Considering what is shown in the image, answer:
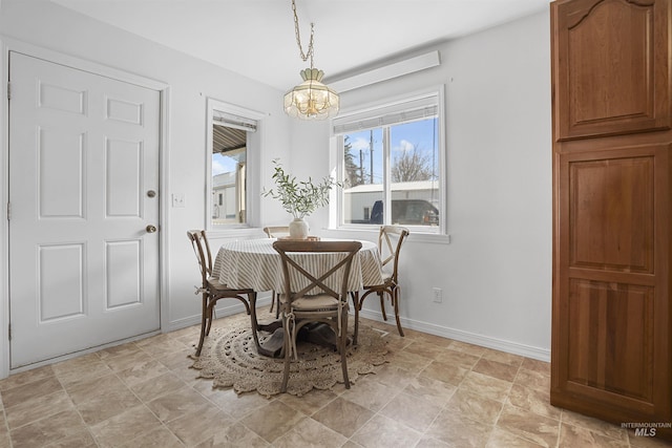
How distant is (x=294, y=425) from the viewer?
1607 millimetres

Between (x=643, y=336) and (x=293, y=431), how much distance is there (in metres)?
1.74

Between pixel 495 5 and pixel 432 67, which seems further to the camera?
pixel 432 67

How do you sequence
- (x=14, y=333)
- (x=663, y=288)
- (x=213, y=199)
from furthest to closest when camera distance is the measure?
1. (x=213, y=199)
2. (x=14, y=333)
3. (x=663, y=288)

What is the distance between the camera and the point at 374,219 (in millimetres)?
3451

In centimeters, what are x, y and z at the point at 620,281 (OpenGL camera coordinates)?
(140, -28, -158)

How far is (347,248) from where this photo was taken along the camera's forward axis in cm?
187

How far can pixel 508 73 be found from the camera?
97.7 inches

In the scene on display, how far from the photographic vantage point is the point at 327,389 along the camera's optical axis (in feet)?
6.33

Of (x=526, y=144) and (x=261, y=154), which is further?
(x=261, y=154)

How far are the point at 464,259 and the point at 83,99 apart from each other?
324 centimetres

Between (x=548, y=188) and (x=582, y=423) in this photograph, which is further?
(x=548, y=188)

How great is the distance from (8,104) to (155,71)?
1064 mm

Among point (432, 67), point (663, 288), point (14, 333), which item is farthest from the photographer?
point (432, 67)

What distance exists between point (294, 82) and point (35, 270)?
293 centimetres

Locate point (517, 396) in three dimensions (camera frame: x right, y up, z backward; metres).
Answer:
(1.06, -1.00, -1.87)

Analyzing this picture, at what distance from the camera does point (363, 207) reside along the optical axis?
354cm

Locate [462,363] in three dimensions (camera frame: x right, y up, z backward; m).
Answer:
(0.90, -1.00, -2.29)

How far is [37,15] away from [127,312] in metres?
2.24

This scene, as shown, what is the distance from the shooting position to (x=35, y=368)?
2201mm

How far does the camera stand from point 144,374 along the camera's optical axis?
2.14 m

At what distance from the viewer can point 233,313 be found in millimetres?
3410

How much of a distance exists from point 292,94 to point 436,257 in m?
1.80
